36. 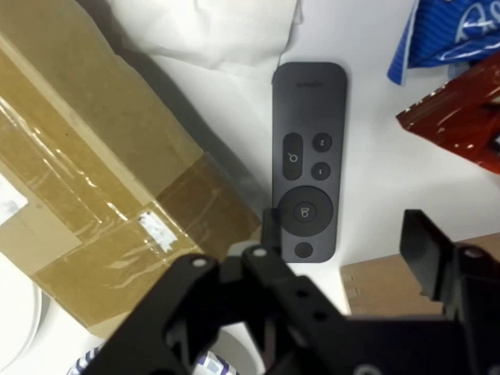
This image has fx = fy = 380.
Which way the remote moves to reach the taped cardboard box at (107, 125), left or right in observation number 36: left.
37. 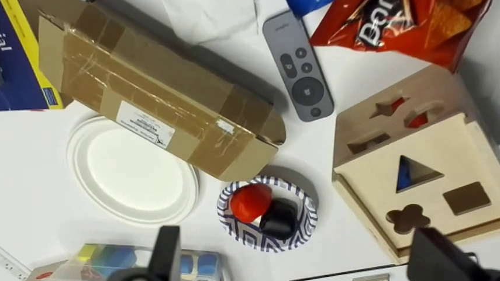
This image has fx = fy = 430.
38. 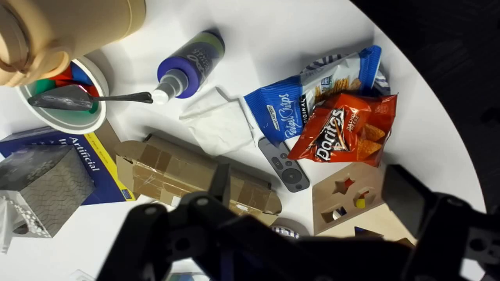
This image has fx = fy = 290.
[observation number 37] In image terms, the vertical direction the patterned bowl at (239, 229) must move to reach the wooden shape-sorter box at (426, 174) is up.
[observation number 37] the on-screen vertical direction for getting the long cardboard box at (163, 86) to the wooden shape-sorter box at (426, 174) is down
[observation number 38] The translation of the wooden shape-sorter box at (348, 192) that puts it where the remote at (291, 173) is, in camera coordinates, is 8.7 cm to the left, 2.5 cm up and 6.9 cm forward.
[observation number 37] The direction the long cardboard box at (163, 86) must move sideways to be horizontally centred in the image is right.
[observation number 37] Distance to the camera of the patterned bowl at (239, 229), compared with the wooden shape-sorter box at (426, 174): farther.
